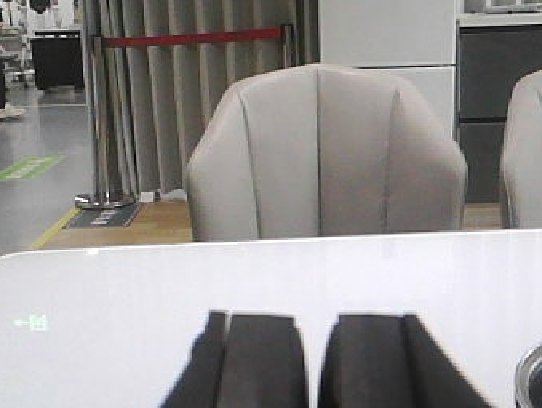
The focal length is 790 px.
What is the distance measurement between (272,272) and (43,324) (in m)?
0.230

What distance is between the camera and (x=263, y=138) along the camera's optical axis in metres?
1.175

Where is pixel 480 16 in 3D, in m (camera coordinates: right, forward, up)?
(0.661, 2.448, 0.591)

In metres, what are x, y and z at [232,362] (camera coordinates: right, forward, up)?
(-0.005, 0.101, -0.020)

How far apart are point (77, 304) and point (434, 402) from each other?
0.715m

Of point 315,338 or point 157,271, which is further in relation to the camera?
point 157,271

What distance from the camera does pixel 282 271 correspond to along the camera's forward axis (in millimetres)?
828

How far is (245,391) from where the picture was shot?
9.5cm

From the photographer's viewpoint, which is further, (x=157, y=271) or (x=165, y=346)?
(x=157, y=271)

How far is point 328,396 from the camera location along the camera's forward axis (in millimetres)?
99

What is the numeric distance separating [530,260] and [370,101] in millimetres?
464

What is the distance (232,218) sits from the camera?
1.127 meters

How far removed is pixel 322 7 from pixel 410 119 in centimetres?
126.2

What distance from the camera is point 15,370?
2.113 ft

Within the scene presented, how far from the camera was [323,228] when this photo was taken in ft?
4.014

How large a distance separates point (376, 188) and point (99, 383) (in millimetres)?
674

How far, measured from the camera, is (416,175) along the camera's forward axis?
117.1cm

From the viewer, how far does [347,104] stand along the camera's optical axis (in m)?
1.211

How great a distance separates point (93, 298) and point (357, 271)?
0.868 feet

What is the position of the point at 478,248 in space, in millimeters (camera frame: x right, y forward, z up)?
(228, 854, -49)
